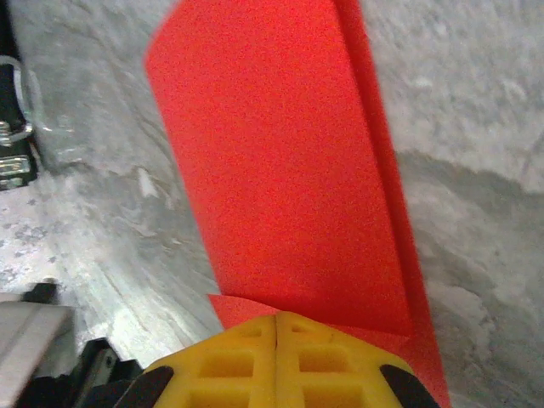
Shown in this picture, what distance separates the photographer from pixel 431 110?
0.065m

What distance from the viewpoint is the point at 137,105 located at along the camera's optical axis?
6.58 inches

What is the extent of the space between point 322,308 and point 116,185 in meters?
0.184

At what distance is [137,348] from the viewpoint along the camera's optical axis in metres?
0.348

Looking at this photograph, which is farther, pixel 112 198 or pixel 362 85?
pixel 112 198

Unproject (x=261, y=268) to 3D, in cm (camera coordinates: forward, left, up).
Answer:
(12.3, 0.4, -2.4)

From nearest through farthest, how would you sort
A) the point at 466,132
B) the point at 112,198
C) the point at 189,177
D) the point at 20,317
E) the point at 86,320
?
1. the point at 466,132
2. the point at 20,317
3. the point at 189,177
4. the point at 112,198
5. the point at 86,320

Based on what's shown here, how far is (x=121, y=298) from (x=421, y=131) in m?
0.336

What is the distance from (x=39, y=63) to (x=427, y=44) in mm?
351

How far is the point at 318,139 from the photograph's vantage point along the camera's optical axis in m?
0.086

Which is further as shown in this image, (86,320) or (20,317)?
(86,320)

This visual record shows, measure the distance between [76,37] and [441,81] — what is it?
225mm

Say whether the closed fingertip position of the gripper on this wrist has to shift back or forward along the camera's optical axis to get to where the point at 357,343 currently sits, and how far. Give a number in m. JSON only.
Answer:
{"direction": "back", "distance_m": 0.022}

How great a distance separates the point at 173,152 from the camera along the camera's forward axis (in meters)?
0.150

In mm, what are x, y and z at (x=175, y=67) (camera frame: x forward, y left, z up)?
(126, 37, 52)

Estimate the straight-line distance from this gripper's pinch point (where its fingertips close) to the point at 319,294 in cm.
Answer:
1.9

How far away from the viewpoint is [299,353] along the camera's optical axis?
0.229 feet

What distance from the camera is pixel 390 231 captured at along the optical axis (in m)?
0.078

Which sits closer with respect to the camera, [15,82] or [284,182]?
[284,182]

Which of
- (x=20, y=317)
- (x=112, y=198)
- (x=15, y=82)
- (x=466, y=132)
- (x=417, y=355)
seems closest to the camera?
(x=466, y=132)

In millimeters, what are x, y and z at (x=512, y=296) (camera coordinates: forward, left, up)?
(64, -47, -18)

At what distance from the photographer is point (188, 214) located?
0.160 m

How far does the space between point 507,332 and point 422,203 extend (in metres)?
0.031

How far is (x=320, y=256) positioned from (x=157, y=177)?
111 millimetres

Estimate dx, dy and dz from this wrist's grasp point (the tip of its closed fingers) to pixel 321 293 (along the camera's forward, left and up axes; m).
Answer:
(0.010, -0.014, 0.008)

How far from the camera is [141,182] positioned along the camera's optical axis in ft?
0.638

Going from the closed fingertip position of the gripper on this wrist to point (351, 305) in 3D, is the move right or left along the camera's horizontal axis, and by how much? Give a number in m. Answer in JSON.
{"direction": "right", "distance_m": 0.021}
